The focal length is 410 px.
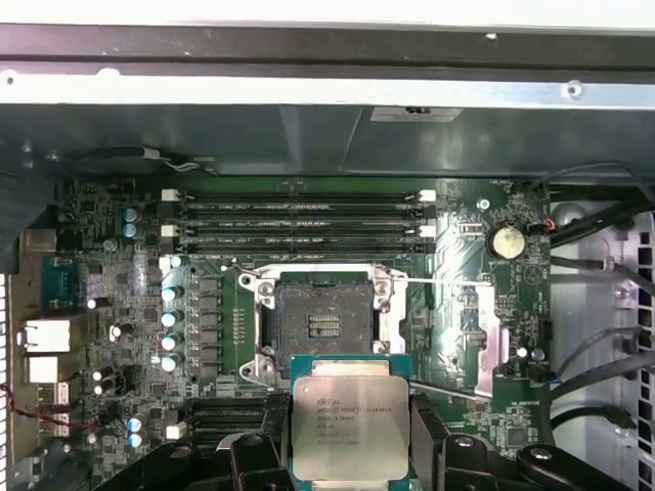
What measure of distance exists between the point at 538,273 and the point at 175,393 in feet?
0.777

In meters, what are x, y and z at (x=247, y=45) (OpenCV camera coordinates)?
(-0.019, -0.049, 0.097)

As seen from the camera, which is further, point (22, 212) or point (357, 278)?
point (357, 278)

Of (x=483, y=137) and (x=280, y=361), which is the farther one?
(x=280, y=361)

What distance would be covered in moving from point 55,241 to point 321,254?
14.7 cm

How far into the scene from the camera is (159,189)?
24.4 centimetres

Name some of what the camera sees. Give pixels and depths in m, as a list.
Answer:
- green motherboard (122, 276): 0.243 m
- open socket (322, 322): 0.246 m
- cpu (344, 420): 0.147 m

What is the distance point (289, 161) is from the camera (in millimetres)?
211

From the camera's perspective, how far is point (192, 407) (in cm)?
24.0

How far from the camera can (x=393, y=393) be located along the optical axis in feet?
0.482

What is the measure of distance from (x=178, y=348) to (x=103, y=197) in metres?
0.101

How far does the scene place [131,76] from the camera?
0.317 feet

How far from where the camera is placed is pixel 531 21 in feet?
0.328

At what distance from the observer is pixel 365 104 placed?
0.333 feet

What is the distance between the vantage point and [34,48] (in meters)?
0.095

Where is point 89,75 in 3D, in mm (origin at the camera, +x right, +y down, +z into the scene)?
(-56, -42, 96)

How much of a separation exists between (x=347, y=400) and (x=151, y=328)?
0.149 m

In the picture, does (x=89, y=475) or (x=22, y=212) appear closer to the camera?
(x=22, y=212)
